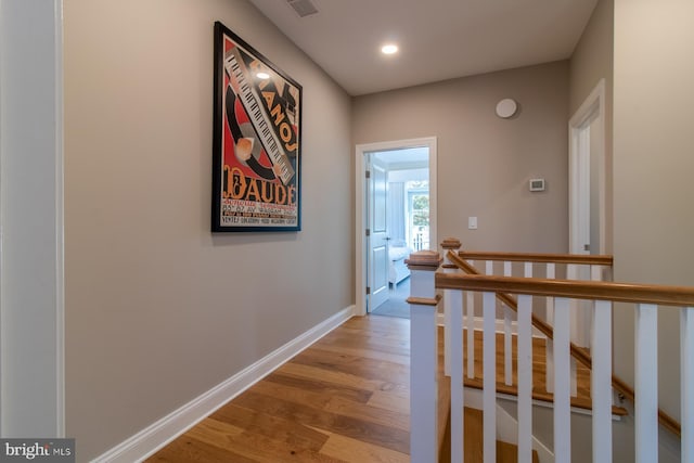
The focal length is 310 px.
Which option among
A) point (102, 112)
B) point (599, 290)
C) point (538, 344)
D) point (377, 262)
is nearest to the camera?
point (599, 290)

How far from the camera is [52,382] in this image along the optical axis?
364 millimetres

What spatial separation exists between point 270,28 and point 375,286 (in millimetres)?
3051

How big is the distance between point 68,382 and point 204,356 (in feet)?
2.20

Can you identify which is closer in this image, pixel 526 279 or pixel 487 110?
pixel 526 279

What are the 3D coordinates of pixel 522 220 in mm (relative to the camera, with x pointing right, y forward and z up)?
(1743, 3064, 108)

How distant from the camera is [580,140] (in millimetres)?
2773

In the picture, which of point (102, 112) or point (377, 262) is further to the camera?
point (377, 262)

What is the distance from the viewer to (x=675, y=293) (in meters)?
0.99

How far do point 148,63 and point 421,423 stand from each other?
6.62 ft

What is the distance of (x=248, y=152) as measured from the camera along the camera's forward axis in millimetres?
2061

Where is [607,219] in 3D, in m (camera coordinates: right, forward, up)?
(1.71, 2.02, 0.08)

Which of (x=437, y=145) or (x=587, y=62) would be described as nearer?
(x=587, y=62)

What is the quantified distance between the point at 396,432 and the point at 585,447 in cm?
122

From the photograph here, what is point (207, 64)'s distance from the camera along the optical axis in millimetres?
1801

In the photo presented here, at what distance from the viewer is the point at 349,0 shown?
2125mm

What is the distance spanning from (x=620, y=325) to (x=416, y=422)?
1482mm

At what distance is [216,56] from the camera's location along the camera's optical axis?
1.83m

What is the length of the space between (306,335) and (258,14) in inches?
102

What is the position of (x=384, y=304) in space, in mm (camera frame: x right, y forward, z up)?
(531, 4367, -1030)

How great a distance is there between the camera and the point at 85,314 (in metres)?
1.27

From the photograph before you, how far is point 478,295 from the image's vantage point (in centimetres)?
318

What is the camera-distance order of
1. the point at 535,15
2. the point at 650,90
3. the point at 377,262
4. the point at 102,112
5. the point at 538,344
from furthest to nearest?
the point at 377,262 > the point at 538,344 > the point at 535,15 > the point at 650,90 > the point at 102,112
